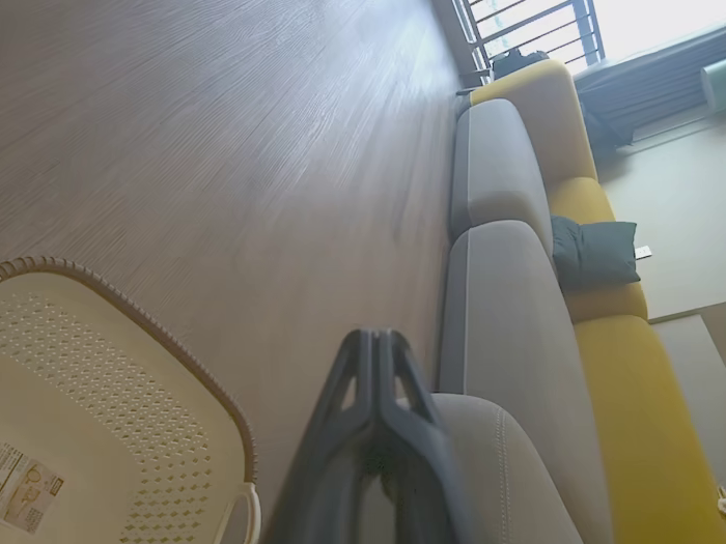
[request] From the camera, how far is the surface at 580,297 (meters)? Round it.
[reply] It's about 1.94 meters away.
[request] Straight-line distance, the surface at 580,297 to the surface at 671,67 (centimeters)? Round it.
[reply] About 209 centimeters, straight-line.
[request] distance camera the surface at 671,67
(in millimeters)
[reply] It's roughly 3069 millimeters from the lens.
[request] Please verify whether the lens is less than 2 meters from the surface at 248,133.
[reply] Yes
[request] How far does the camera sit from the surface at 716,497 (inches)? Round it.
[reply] Close to 51 inches.
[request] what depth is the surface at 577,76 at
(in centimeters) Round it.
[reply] I'd say 326 centimeters.
